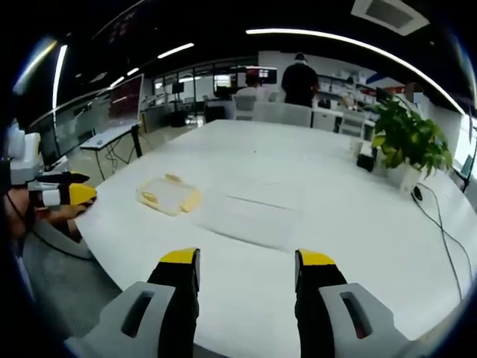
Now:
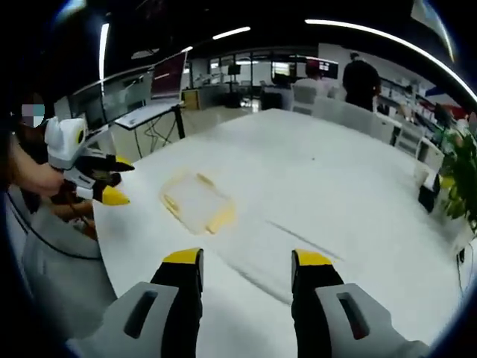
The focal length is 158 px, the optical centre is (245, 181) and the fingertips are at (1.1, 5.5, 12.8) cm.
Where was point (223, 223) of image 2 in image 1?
[194, 204]
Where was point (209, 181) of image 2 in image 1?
[177, 178]
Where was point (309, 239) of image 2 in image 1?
[266, 202]
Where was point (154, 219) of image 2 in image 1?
[136, 213]
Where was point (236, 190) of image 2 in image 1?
[199, 181]
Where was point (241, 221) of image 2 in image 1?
[207, 200]
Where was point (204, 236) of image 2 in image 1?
[181, 215]
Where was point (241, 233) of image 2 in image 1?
[210, 207]
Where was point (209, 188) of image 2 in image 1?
[176, 184]
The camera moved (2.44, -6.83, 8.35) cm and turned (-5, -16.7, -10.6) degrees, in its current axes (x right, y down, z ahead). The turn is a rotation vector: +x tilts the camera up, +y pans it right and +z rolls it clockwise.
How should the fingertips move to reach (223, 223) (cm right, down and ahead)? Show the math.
Match in image 1: (194, 204)
Lens distortion: small
With the camera's turn undone = (194, 204) rotated by (5, 16.7, 10.6) degrees = (240, 184)
Shift in y = 184 − 223 = -39 px
Pixels from centre = 184 − 181 = 3 px
Depth = (focal length × move down − pixels from centre × move ahead) / shift = (158 × (-6.83) − 3 × 8.35) / (-39) = (-1079.14 − 25.05) / (-39) = -1104.19 / (-39) = 28.3 cm
Right of the camera ≈ -4.0 cm
Down from the camera ≈ 7.7 cm
From the fingertips = (right, down, depth) − fingertips = (-4.0, 7.7, 28.3) − (1.1, 5.5, 12.8) = (-5.1, 2.2, 15.5) cm
Between the fingers? no
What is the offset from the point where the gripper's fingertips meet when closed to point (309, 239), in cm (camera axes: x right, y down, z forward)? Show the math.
Match in image 1: (266, 202)
Lens distortion: too large to triangulate
Depth ≈ 24.3 cm
Right of the camera ≈ 11.0 cm
Down from the camera ≈ 9.9 cm
From the fingertips = (right, down, depth) − fingertips = (11.0, 9.9, 24.3) − (1.1, 5.5, 12.8) = (9.9, 4.4, 11.5) cm
Between the fingers? no
